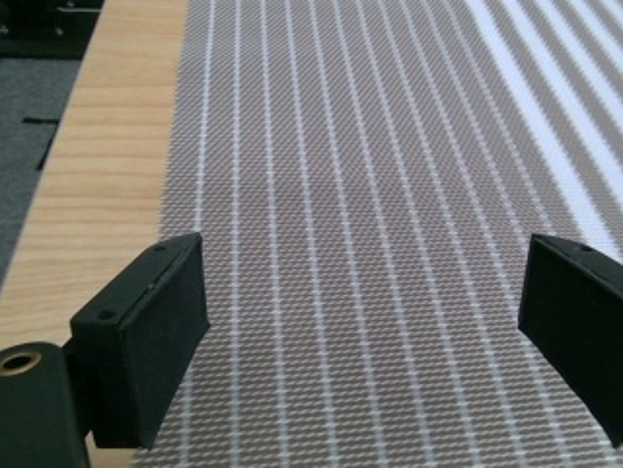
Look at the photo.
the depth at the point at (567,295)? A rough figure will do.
about 0.08m
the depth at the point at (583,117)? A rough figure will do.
about 0.19m
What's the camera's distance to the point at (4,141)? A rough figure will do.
about 1.02m
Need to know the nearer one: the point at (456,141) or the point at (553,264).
the point at (553,264)
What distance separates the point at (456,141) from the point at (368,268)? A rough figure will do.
about 0.07m
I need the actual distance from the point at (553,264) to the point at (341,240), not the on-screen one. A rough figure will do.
about 0.07m
